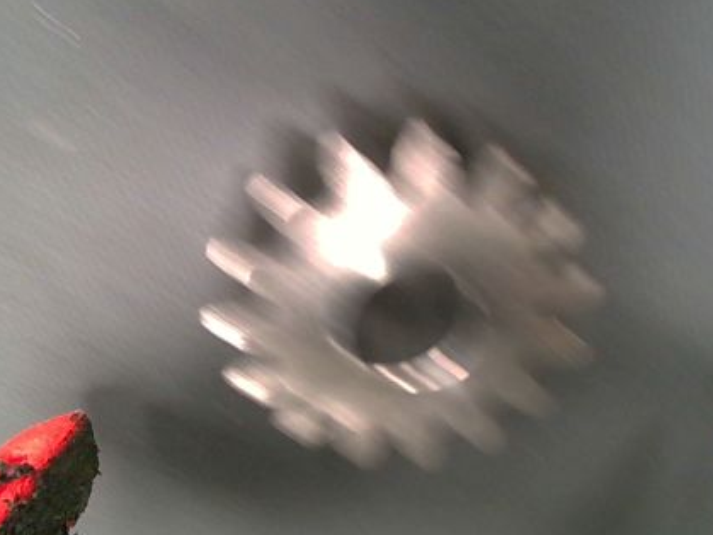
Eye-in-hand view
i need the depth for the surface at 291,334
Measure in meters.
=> 0.101
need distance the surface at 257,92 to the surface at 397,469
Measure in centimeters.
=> 7.0
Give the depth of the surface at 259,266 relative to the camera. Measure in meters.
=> 0.097
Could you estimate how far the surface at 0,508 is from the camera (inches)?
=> 2.9
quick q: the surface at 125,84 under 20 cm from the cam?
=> yes
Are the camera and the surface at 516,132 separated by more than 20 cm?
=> no
